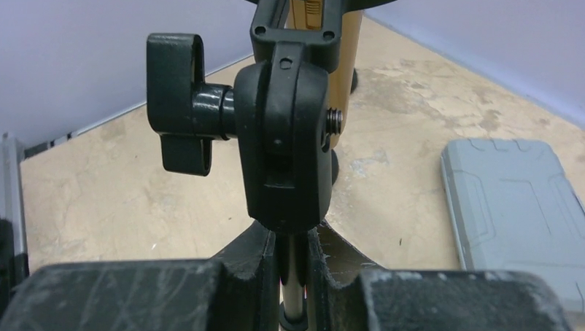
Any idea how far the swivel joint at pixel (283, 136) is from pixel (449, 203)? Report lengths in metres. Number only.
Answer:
0.336
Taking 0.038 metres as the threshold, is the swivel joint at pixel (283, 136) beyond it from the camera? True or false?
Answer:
true
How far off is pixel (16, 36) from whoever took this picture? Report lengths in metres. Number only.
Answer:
0.473
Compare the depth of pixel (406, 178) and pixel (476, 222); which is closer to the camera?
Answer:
pixel (476, 222)
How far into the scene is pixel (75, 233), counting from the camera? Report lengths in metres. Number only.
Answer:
0.414
